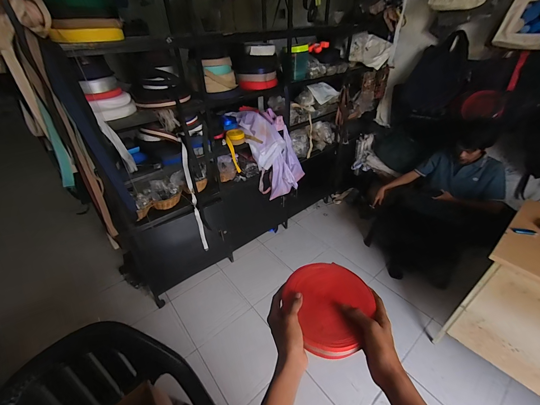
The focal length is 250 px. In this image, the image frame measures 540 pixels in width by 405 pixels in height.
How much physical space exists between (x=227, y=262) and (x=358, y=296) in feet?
5.073

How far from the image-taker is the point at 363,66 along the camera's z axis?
1797mm

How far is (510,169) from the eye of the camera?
1681 millimetres

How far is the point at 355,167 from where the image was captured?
2255 mm

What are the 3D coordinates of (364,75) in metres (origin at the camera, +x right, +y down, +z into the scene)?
(0.706, -0.947, 1.846)

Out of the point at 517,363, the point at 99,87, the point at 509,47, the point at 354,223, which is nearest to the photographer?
the point at 99,87

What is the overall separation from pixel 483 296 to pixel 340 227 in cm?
109.3

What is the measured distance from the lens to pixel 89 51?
0.858 meters

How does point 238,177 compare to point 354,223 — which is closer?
point 238,177

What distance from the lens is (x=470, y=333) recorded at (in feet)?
3.890

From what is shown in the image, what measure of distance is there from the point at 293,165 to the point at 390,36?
111.4 cm

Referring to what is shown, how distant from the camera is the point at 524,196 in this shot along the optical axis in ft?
5.674

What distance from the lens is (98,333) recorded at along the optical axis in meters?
0.883

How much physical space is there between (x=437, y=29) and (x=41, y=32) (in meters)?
2.105

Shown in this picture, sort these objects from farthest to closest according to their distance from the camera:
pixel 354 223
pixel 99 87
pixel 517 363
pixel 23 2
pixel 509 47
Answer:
pixel 354 223 → pixel 509 47 → pixel 517 363 → pixel 99 87 → pixel 23 2

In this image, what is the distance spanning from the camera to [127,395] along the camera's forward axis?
88.1 cm

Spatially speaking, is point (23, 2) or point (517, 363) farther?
point (517, 363)

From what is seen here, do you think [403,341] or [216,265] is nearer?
[403,341]

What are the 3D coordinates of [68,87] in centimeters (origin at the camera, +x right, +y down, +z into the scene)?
(-68.3, -39.1, 84.0)

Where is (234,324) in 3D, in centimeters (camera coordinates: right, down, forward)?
(-22.1, 75.5, 152.8)

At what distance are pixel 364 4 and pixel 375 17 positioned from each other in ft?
0.360

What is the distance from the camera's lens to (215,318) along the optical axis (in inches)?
61.41

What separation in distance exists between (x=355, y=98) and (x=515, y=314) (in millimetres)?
1544
